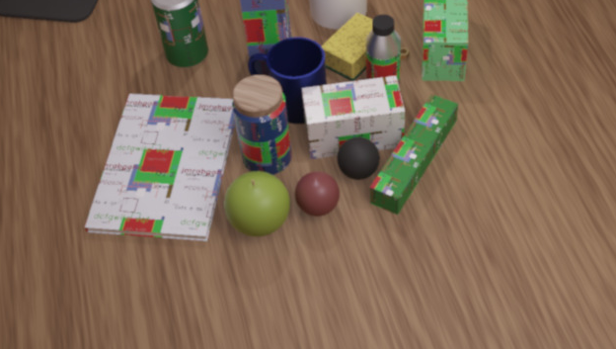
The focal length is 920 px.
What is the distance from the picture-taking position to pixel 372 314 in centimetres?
110.2

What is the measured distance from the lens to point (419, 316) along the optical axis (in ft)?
3.60

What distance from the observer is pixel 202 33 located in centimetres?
135.8

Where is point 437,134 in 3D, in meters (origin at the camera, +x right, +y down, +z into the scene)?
(0.172, -0.052, 1.222)

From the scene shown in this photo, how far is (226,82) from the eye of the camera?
1.36 meters

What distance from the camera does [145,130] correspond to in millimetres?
1297

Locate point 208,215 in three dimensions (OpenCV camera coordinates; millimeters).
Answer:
(-130, 53, 1196)

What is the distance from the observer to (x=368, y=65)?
129.6cm

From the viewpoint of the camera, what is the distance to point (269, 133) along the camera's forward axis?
3.853 ft

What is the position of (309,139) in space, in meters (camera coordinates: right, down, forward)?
(0.002, -0.046, 1.226)

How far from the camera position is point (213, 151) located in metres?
1.26

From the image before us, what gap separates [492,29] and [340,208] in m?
0.40

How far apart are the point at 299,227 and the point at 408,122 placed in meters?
0.23

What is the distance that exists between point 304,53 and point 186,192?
0.26 metres

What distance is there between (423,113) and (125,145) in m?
0.41

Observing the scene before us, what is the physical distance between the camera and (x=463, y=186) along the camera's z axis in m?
1.21
